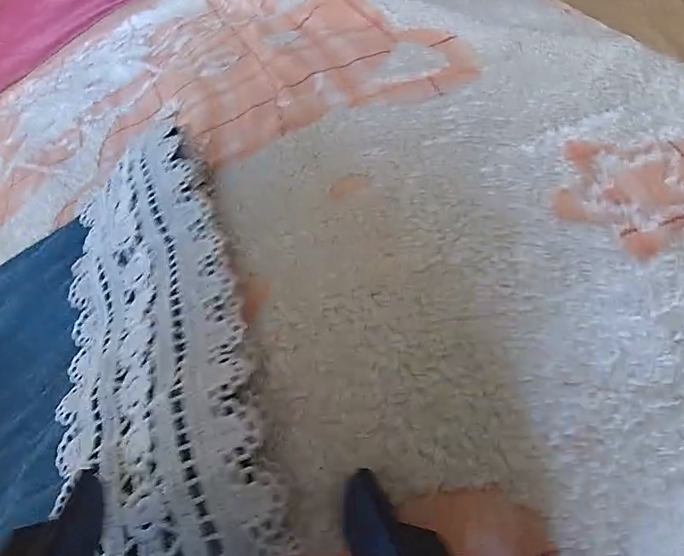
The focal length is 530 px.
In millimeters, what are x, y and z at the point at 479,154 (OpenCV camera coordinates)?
(50, -44, 181)

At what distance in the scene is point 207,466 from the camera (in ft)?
0.377

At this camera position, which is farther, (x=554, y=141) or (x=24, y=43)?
(x=24, y=43)

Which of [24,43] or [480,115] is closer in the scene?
[480,115]

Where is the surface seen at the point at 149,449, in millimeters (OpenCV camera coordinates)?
(-48, 44, 122)

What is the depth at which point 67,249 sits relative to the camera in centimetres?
22.6

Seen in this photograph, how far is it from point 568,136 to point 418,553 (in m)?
0.151

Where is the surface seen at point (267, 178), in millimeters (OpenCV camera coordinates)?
(-30, -42, 216)

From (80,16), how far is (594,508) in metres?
0.907

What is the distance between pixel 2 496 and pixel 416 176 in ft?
0.623

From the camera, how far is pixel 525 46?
22.2cm

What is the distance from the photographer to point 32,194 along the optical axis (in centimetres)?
33.5

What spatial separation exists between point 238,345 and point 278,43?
0.234m

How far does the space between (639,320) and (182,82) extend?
320 millimetres

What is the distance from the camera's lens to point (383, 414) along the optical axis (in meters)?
0.129

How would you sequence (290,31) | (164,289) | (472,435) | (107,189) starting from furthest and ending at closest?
1. (290,31)
2. (107,189)
3. (164,289)
4. (472,435)

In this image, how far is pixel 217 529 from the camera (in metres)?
0.106

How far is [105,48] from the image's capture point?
0.527 meters

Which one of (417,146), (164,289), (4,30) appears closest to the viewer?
(164,289)

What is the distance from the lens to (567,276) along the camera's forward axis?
138 millimetres

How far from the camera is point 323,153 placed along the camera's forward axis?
21.4cm

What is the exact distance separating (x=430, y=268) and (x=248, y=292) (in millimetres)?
61

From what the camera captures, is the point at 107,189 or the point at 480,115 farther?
the point at 107,189
